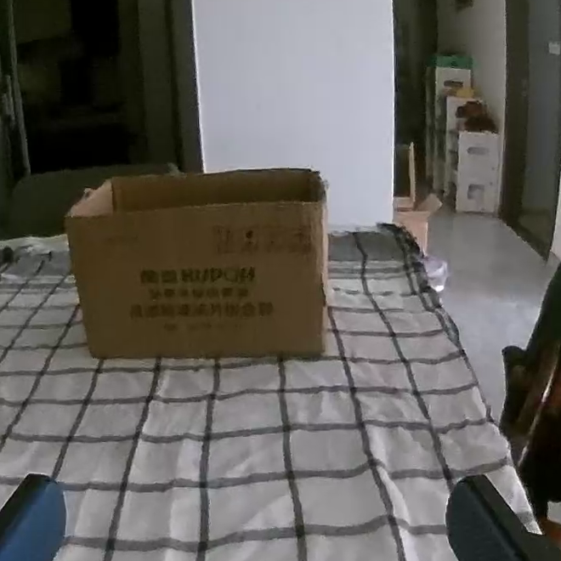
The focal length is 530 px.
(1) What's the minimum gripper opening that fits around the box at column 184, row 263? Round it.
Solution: Approx. 23cm
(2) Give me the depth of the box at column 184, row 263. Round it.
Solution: Approx. 45cm
